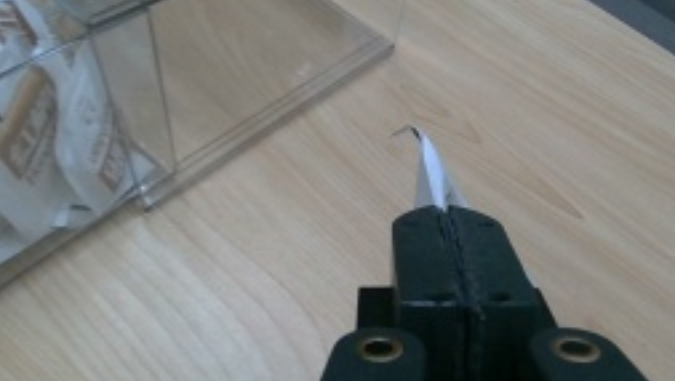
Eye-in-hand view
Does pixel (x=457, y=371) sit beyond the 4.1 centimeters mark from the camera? yes
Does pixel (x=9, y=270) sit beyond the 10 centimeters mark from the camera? yes
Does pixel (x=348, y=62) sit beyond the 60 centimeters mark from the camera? no
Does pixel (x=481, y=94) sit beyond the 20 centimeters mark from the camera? yes
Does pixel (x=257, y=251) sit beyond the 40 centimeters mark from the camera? no
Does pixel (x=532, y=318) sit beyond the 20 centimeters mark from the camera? no
